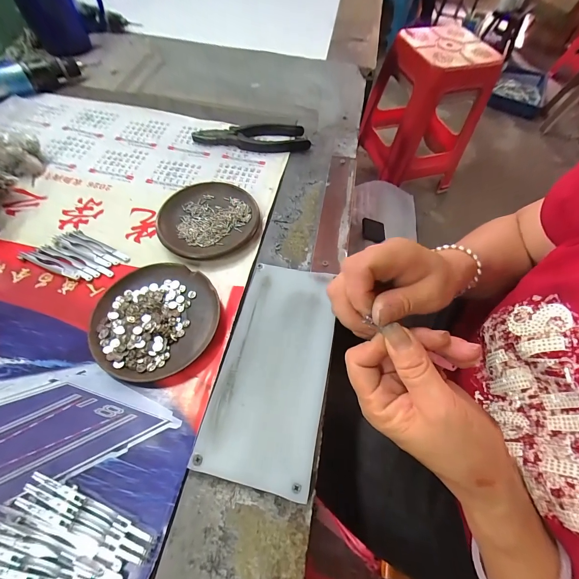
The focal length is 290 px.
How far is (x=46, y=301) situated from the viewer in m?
0.295

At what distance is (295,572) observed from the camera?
0.200 meters

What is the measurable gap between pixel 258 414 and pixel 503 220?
353 millimetres

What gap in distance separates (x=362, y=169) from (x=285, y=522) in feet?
4.817

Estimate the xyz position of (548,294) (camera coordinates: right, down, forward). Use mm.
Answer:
(200, 4, 225)

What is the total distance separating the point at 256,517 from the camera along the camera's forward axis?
8.48 inches

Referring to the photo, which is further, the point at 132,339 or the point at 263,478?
the point at 132,339

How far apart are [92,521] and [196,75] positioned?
65.1 centimetres

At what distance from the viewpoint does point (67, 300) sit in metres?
0.298

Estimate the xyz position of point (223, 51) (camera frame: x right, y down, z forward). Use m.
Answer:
(-0.128, -0.461, 0.564)

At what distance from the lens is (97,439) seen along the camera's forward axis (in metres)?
0.236

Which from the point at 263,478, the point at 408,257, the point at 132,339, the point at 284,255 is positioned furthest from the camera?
the point at 284,255

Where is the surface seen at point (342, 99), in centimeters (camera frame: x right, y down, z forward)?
(9.1, -32.7, 50.0)

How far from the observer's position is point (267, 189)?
0.383 m

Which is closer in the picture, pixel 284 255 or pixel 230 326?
pixel 230 326

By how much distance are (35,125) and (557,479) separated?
0.704m

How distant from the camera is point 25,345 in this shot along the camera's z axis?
27.2 cm

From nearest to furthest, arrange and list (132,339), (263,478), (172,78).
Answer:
(263,478) < (132,339) < (172,78)

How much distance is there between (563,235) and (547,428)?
0.156 metres

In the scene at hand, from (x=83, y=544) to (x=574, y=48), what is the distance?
263.7 cm

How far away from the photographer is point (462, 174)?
4.661 feet

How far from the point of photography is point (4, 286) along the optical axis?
0.985 ft

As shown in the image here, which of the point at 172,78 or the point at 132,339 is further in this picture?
the point at 172,78
